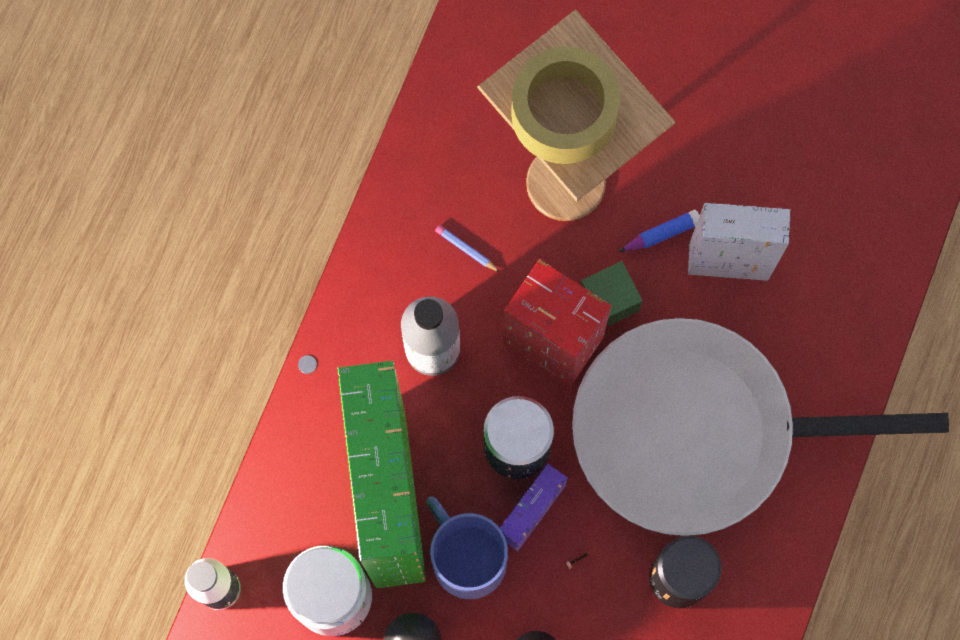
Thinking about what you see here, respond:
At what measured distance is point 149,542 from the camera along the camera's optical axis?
288.8 centimetres

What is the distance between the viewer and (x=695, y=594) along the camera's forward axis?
2055mm

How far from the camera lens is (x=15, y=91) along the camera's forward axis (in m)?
3.043

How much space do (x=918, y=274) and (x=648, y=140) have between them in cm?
43.3

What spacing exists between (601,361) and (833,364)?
0.265 metres

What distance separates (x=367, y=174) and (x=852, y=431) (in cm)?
61.8

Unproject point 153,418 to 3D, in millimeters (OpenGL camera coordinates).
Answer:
(-480, -145, -2929)

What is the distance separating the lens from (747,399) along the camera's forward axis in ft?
7.283

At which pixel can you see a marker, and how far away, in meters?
(663,231), 2.249 meters

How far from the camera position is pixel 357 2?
3073 mm

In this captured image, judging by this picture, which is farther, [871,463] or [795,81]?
[871,463]

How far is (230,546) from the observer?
219.0 centimetres

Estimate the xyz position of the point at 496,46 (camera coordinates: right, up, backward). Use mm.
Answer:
(19, 318, -2319)

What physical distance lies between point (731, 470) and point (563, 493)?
18.7 cm

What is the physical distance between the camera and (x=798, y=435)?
2.174 m

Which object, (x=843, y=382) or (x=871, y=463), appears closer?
(x=843, y=382)

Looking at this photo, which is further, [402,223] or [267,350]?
[267,350]

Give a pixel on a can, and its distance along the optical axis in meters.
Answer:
[685,572], 2.060 meters

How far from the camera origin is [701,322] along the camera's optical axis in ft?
7.211
